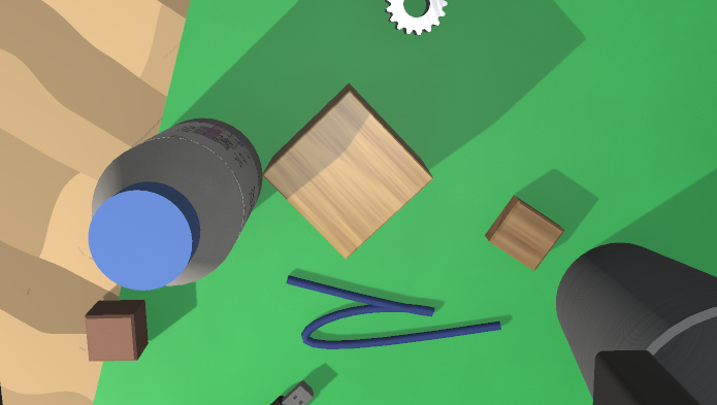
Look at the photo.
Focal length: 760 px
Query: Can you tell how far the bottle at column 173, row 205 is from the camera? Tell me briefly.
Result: Depth: 0.218 m.
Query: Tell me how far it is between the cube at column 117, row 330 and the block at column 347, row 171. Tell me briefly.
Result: Close to 0.121 m.
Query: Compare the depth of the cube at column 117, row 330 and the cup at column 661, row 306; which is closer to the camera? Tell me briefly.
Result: The cup, I think.
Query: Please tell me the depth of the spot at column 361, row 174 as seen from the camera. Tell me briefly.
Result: 0.279 m from the camera.
